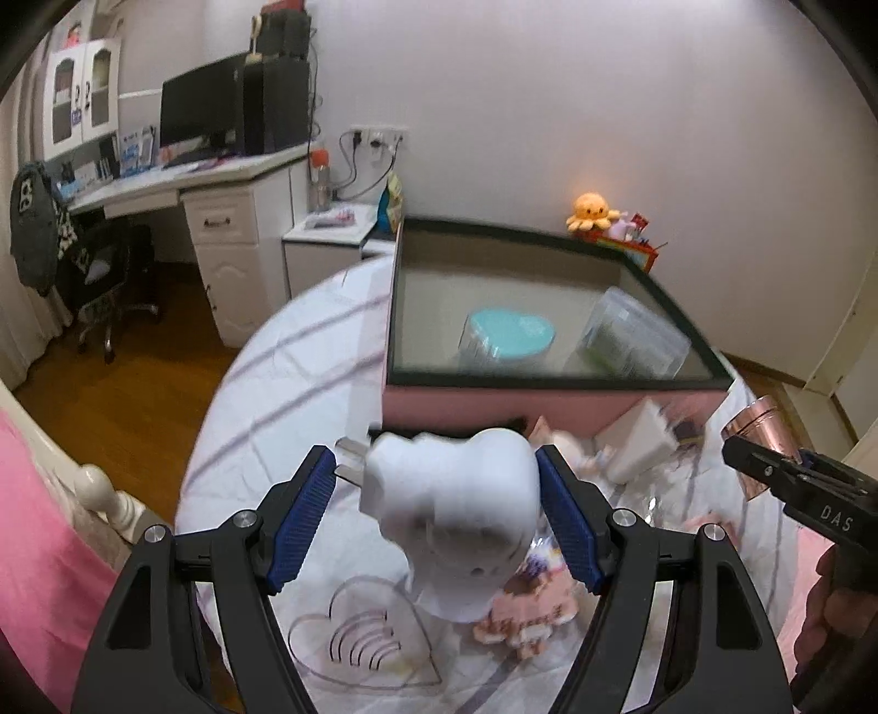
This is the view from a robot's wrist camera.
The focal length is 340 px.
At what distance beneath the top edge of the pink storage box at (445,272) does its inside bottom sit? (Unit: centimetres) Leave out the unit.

5.0

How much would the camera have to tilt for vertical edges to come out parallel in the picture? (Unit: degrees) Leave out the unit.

41

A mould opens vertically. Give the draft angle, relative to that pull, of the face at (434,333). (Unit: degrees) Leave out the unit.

89

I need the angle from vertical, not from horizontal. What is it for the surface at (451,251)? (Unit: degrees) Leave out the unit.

13

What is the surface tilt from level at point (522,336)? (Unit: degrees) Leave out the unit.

4

